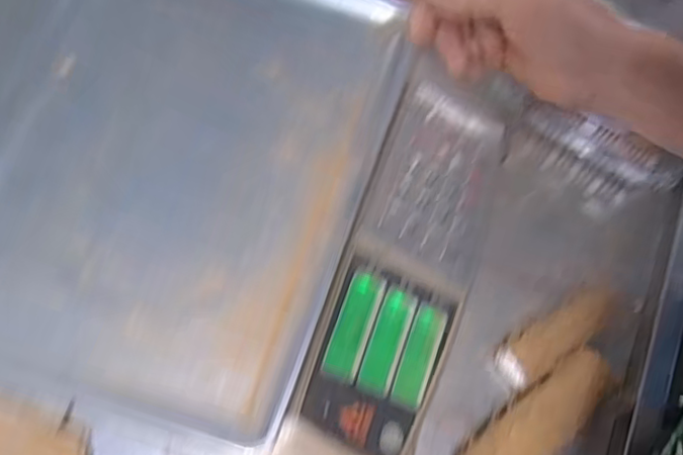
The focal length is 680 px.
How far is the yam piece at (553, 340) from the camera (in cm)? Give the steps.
Opposite edges: (499, 376), (612, 293)
True size ≈ 11.2 cm
Apparent size = sqrt((612 - 499)^2 + (376 - 293)^2) = 140 px
Distance from the camera = focal length * true size / apparent size = 680 * 11.2 / 140 = 54.4 cm
